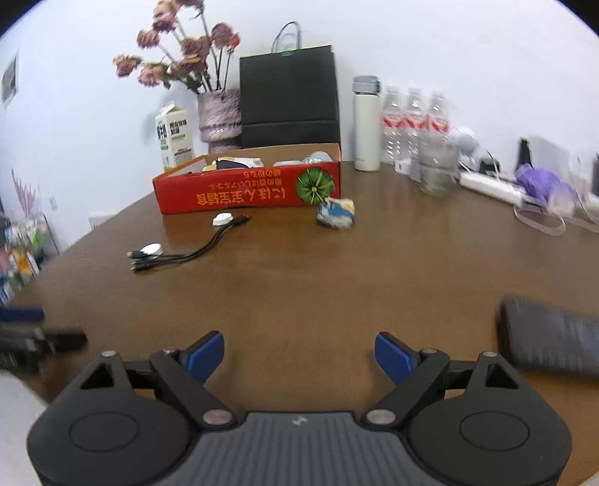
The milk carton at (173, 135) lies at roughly 61.5 centimeters from the camera.
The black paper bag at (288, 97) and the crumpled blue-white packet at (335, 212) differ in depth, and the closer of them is the crumpled blue-white packet.
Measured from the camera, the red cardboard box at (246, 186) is 41.7 centimeters away.
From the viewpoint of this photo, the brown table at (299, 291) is 25.2 centimeters away.
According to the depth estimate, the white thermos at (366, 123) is 56.4 centimeters from the camera.
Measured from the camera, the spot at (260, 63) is 56.5 centimeters away.
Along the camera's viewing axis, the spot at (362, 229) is 35.3 centimeters out.
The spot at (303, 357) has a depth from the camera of 18.8 centimeters.
